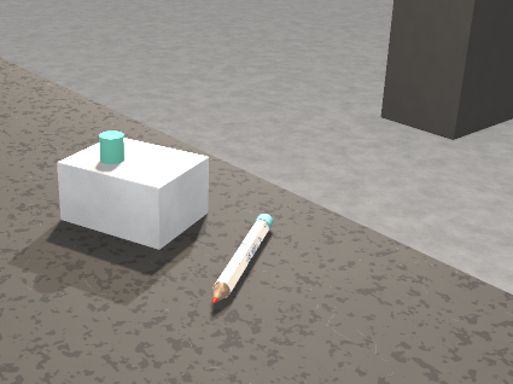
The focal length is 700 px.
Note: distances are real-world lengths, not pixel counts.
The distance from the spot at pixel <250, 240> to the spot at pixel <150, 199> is 0.07 m.
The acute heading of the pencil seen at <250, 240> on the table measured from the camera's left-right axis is 74 deg.
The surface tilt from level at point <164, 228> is 90 deg.
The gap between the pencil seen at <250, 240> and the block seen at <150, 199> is 0.04 m.
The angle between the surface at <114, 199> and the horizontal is 90 deg.
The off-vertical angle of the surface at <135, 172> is 90 deg.
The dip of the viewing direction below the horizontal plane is 24 deg.
